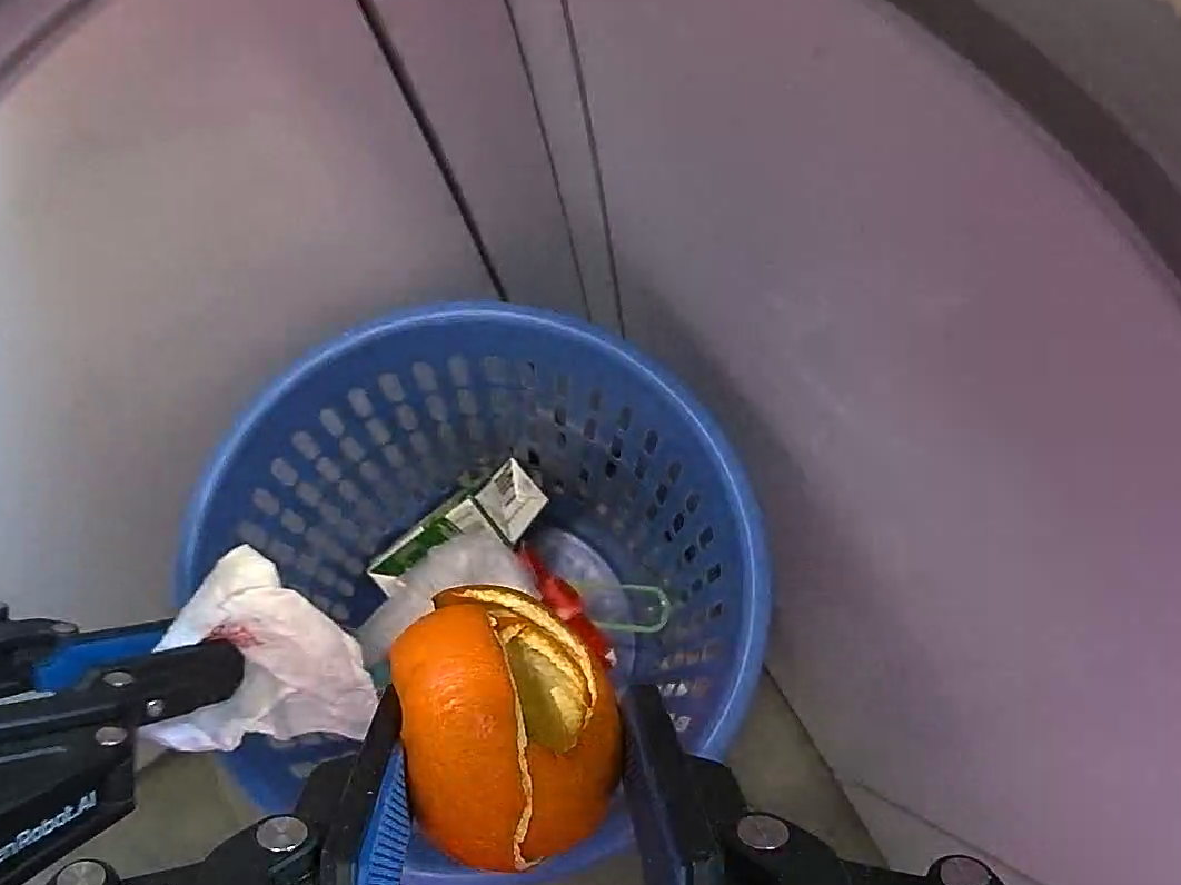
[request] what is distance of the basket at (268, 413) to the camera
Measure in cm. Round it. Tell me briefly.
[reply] About 29 centimetres from the camera.
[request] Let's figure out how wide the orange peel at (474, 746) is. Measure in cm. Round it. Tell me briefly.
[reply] I'd say 3 centimetres.
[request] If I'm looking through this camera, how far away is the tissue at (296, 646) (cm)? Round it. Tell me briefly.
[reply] Roughly 18 centimetres.
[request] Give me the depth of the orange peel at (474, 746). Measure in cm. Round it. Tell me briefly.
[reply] I'd say 10 centimetres.
